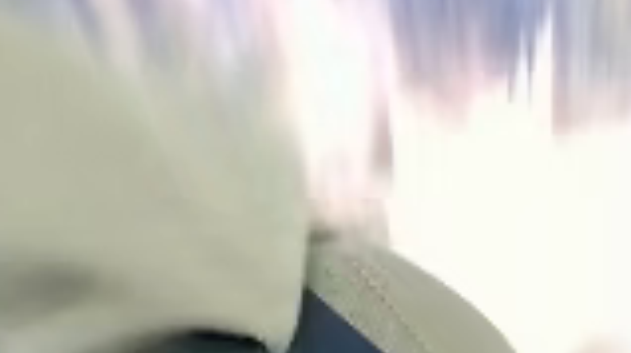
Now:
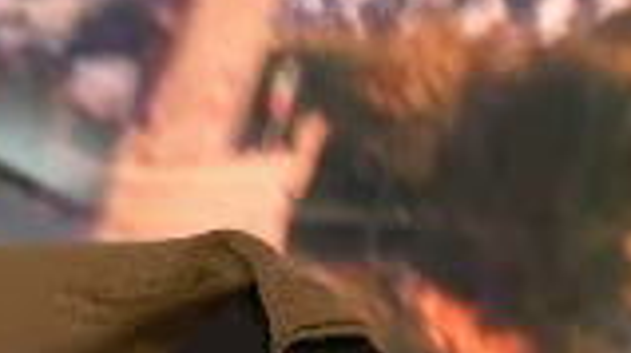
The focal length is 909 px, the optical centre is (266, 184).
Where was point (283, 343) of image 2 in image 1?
on the gripper
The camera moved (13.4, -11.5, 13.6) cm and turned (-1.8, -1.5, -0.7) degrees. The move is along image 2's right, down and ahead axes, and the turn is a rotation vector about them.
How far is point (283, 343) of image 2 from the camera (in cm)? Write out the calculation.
Match in image 1: it moves with the camera, so can't triangulate
Depth by eye ≈ 13.2 cm
